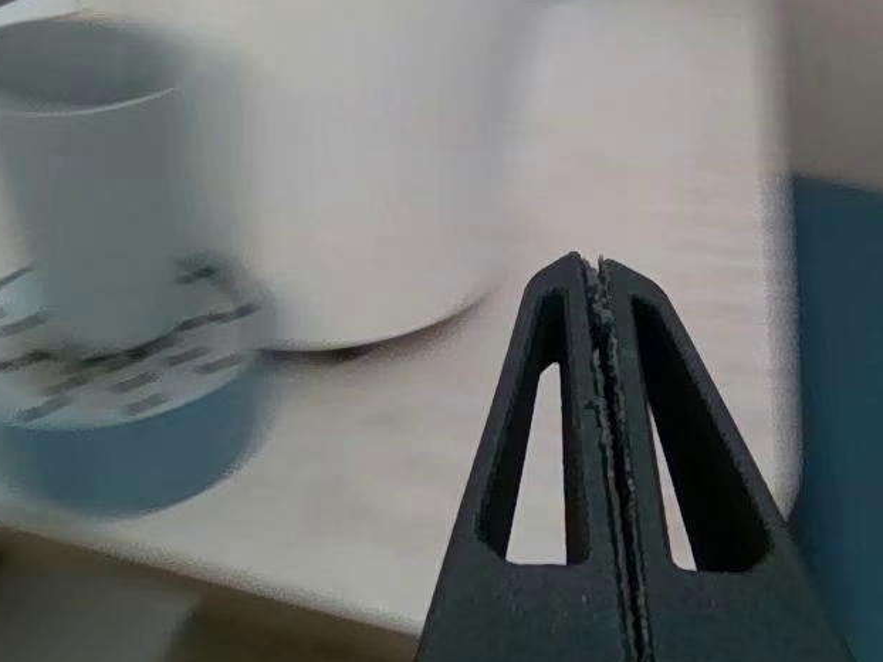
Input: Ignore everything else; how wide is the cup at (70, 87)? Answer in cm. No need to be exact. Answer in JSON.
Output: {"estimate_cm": 7}
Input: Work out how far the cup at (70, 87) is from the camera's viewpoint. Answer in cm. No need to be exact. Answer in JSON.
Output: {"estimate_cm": 35}
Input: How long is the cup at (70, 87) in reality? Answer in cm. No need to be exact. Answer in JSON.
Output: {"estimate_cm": 12}
